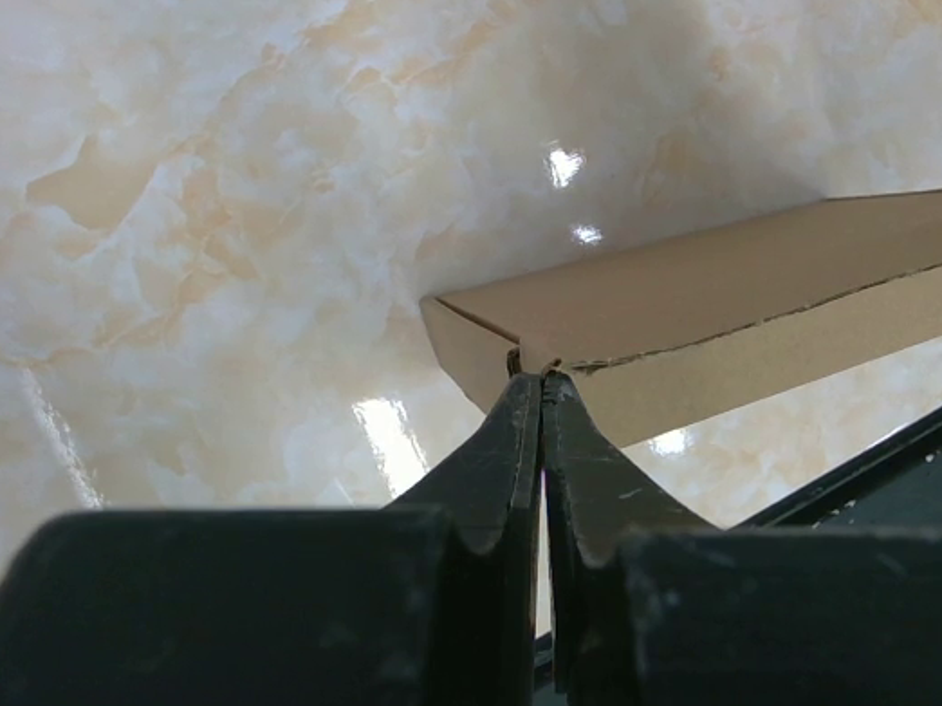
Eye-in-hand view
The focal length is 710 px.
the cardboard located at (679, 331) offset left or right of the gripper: right 3 centimeters
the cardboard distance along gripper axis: 2 centimeters
